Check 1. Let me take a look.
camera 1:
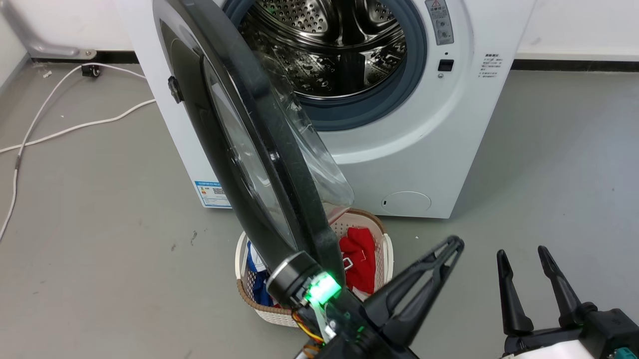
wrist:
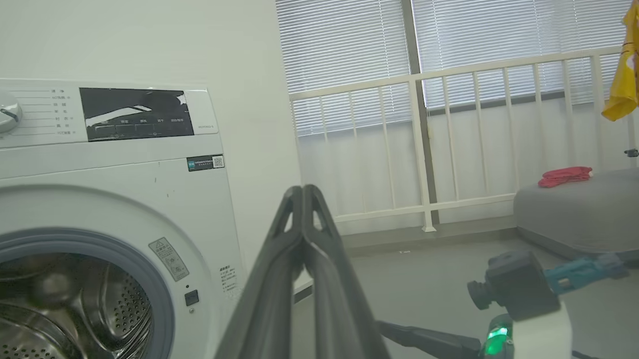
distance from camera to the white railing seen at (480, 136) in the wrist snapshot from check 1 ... 1.7 m.
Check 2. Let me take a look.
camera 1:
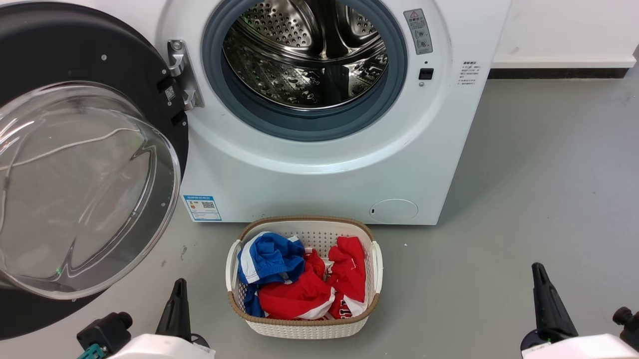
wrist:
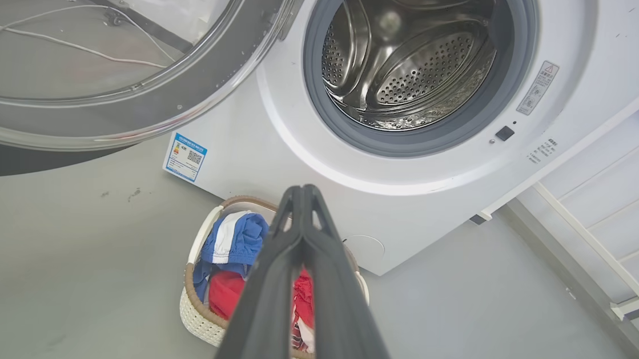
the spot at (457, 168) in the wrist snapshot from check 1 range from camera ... 1.7 m.
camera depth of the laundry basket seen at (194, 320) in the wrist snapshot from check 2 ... 0.4 m.
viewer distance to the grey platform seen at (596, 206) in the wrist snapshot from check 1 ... 1.0 m.
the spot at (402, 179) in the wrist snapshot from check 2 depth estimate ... 0.6 m.
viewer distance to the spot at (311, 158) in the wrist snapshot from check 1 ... 1.9 m.
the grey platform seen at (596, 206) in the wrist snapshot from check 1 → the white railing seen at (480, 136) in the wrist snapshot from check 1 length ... 0.7 m.
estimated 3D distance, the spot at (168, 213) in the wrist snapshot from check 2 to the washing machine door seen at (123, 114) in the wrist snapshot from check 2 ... 0.4 m.
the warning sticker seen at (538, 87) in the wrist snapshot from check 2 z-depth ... 0.4 m.
